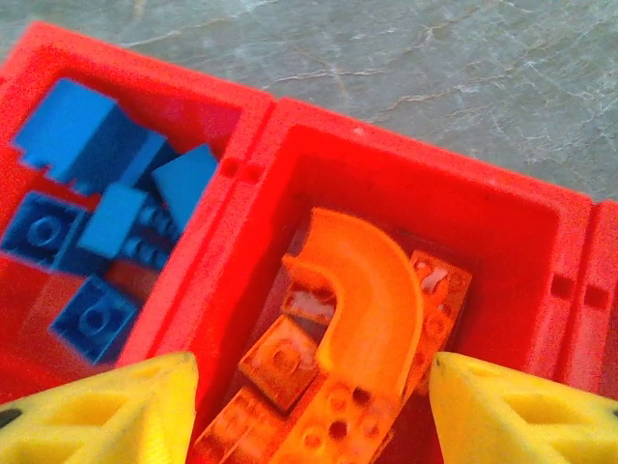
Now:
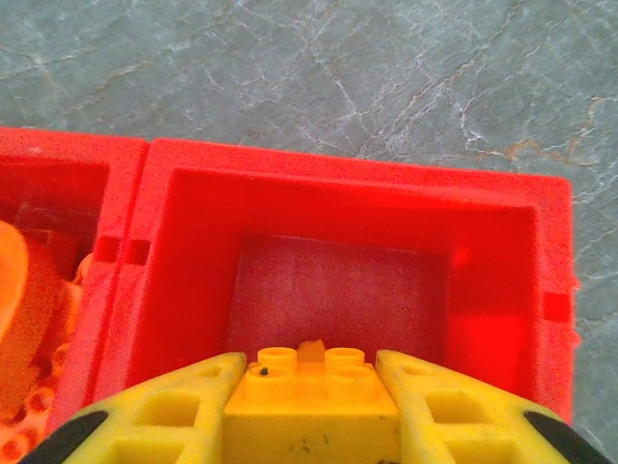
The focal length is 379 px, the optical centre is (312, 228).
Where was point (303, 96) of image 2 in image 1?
[586, 163]
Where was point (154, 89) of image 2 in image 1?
[442, 122]
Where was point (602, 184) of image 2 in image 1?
out of view
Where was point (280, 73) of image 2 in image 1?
[564, 137]
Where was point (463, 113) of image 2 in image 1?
out of view
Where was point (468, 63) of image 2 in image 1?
out of view
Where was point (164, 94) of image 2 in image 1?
[451, 129]
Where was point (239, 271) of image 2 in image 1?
hidden
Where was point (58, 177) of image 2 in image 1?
[464, 202]
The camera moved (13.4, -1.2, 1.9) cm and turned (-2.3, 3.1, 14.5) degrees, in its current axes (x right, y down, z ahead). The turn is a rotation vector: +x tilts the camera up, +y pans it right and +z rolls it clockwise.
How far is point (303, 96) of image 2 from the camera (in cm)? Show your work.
Same point in image 1: (586, 163)
Lens distortion: small
Corrected for the turn = (586, 163) rotated by (2.3, -3.1, -14.5) degrees = (533, 87)
Parallax in x = 533 - 303 = 230 px
Pixels from centre = 533 - 312 = 221 px
Depth = (focal length * move right - pixels from centre * move ahead) / parallax = (379 * 13.4 - 221 * 1.9) / 230 = (5078.6 - 419.9) / 230 = 4658.7 / 230 = 20.3 cm
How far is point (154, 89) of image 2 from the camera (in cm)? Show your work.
Same point in image 1: (442, 122)
Lens distortion: small
Corrected for the turn = (442, 122) rotated by (2.3, -3.1, -14.5) degrees = (389, 81)
Parallax in x = 389 - 154 = 235 px
Pixels from centre = 389 - 312 = 77 px
Depth = (focal length * move right - pixels from centre * move ahead) / parallax = (379 * 13.4 - 77 * 1.9) / 235 = (5078.6 - 146.3) / 235 = 4932.3 / 235 = 21.0 cm
